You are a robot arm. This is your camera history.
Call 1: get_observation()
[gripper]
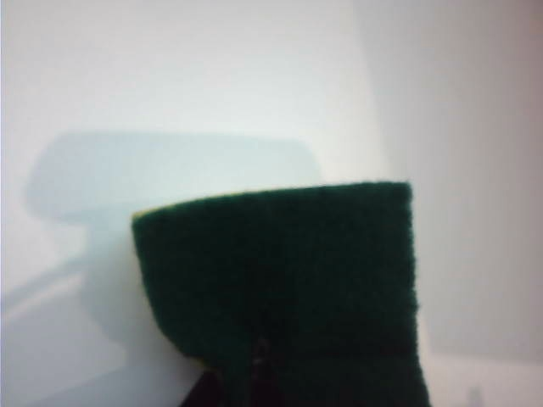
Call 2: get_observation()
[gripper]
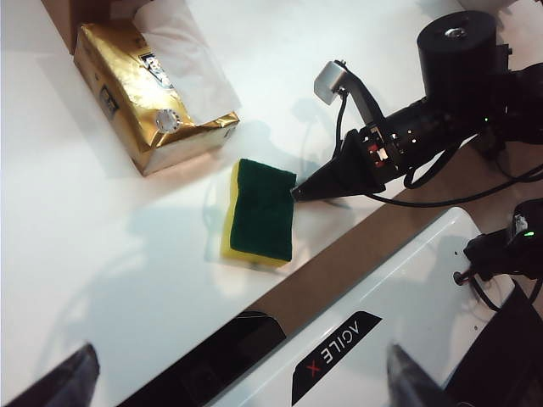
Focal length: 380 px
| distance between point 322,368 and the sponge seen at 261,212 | 177 millimetres |
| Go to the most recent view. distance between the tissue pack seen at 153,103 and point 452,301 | 456 millimetres |
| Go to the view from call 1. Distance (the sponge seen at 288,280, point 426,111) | 95 millimetres |
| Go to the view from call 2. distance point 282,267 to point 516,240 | 298 millimetres |
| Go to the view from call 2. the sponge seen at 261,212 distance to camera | 404 millimetres |
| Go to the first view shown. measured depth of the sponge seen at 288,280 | 87 millimetres |
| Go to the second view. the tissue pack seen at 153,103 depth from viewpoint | 349 millimetres |
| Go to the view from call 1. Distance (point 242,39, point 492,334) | 131 millimetres |
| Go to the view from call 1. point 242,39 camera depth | 125 millimetres |
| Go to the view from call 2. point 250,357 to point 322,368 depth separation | 570 millimetres |
